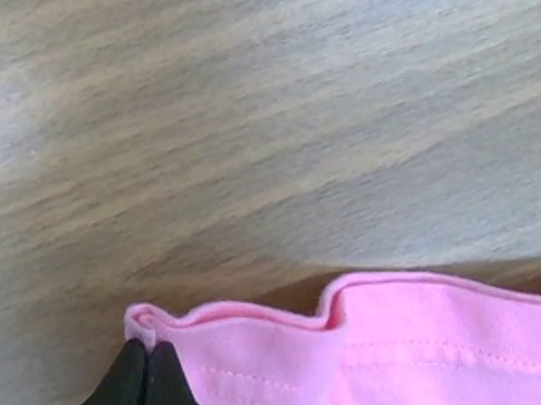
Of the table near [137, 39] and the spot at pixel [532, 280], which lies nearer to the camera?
the table near [137, 39]
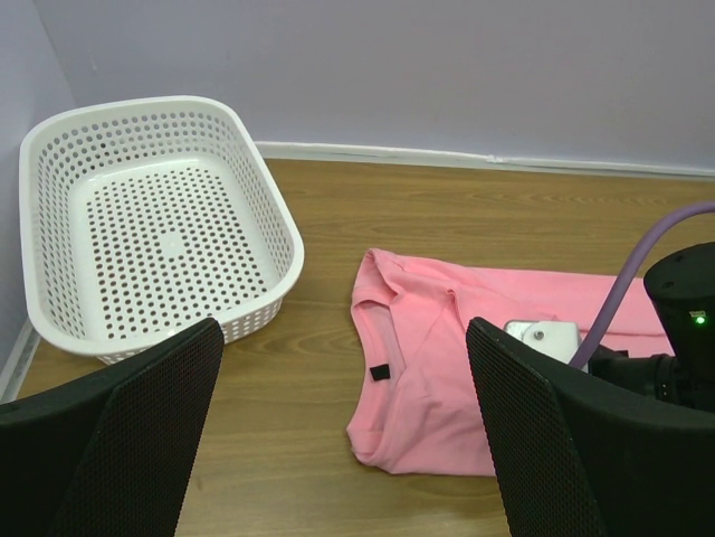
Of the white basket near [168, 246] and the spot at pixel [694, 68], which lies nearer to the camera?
the white basket near [168, 246]
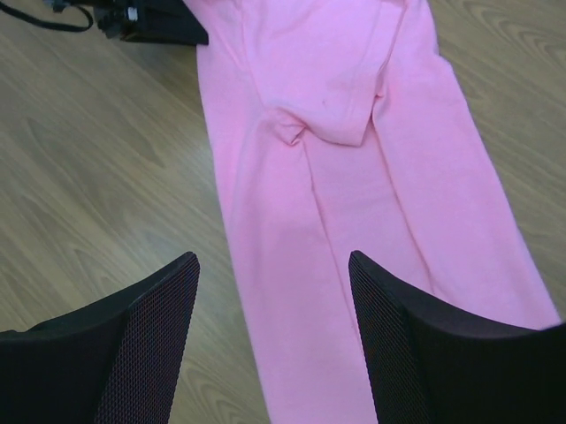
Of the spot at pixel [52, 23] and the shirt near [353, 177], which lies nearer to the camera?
the shirt near [353, 177]
